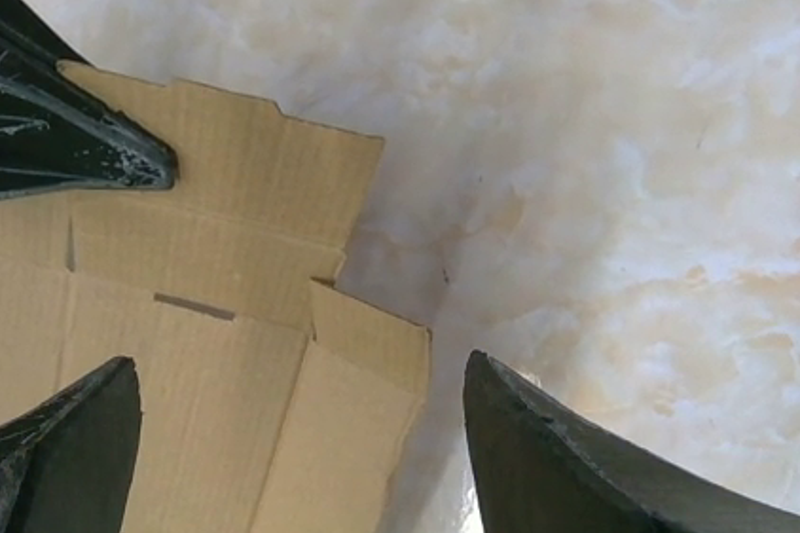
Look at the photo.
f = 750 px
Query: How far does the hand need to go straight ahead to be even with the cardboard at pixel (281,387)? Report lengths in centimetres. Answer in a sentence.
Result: The along-axis distance from the fingertips to the cardboard at pixel (281,387) works out to 6.4 centimetres.
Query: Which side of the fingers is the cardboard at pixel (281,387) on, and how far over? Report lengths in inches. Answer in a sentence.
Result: The sideways correction needed to align the end effector with the cardboard at pixel (281,387) is 0.4 inches to the left.
